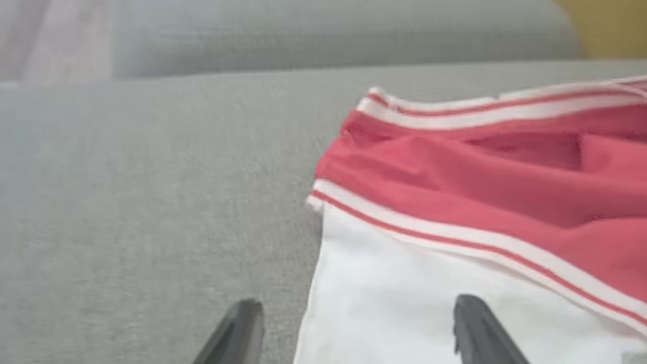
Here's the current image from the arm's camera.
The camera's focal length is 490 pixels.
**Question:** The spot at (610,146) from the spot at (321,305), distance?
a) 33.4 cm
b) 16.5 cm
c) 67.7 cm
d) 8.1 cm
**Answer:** b) 16.5 cm

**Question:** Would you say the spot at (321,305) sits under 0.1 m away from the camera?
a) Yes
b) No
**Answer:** b) No

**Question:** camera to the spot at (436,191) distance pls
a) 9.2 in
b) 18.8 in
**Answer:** a) 9.2 in

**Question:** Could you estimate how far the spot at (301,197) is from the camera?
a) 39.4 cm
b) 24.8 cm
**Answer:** b) 24.8 cm

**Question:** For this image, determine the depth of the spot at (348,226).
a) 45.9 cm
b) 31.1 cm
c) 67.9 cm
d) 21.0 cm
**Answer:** d) 21.0 cm

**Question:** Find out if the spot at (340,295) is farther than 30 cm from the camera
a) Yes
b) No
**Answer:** b) No

